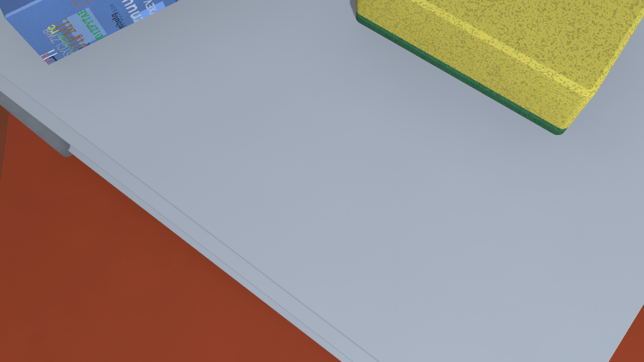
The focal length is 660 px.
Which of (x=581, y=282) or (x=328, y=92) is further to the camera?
(x=328, y=92)

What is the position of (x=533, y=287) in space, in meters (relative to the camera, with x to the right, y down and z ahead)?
(0.084, 0.042, 0.262)

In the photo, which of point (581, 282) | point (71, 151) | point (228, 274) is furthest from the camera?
point (71, 151)

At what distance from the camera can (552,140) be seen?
28.0cm

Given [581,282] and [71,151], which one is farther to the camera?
[71,151]

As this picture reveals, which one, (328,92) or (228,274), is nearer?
(328,92)

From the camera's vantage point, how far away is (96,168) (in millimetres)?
664

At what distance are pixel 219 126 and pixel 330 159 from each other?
0.168ft

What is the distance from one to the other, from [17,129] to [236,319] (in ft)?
1.02

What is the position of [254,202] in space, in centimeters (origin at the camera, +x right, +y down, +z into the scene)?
(-2.8, 0.9, 27.8)

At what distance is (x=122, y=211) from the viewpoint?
0.66 meters

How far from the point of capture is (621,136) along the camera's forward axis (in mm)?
280

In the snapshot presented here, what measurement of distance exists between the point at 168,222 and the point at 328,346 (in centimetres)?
19.5

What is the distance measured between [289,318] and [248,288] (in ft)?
0.16

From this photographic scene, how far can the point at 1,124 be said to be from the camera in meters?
1.66

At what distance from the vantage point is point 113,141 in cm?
28.9

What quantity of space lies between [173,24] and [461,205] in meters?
0.15

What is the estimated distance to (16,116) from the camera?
0.58m

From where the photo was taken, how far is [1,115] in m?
1.67

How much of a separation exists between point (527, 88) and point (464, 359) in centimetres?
10.9

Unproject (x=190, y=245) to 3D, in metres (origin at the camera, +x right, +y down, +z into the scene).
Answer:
(-0.127, 0.062, 0.639)

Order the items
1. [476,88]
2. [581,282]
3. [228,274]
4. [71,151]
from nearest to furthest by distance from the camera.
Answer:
[581,282] → [476,88] → [228,274] → [71,151]

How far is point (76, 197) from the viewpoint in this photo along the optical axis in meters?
0.67
